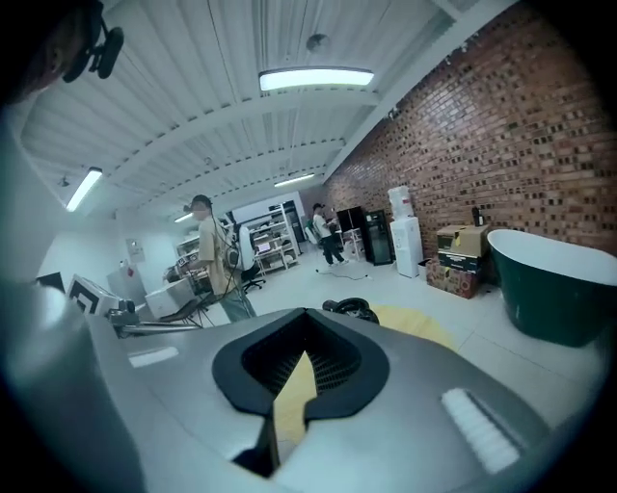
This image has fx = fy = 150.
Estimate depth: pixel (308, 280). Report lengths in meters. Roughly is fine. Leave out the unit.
3.0
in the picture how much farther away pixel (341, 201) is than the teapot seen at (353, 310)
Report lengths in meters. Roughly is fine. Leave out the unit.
3.8
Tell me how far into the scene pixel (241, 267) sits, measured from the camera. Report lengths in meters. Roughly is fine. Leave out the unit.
1.2
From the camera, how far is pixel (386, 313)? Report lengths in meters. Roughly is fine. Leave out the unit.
0.5
